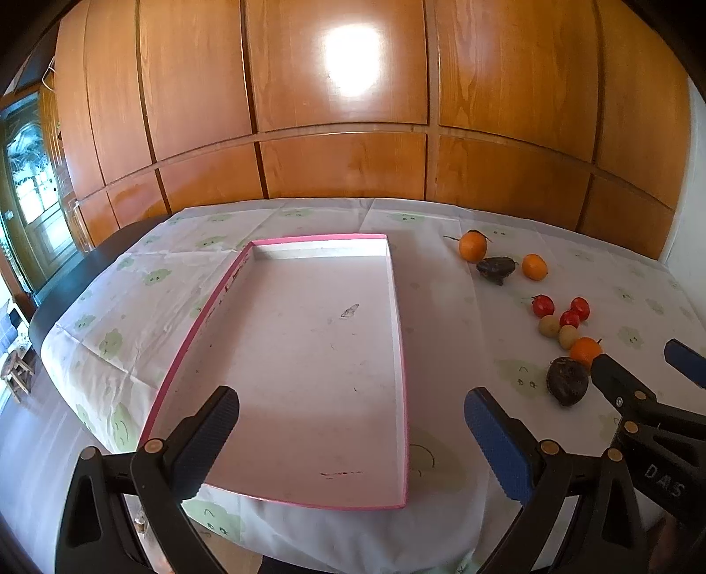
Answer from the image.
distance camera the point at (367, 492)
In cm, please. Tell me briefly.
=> 14.3 cm, roughly.
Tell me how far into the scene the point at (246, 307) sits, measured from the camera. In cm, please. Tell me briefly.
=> Roughly 28.4 cm.
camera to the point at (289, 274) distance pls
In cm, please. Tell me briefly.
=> 32.5 cm from the camera.
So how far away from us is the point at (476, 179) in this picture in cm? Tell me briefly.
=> 46.8 cm or so.
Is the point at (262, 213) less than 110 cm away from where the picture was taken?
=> yes
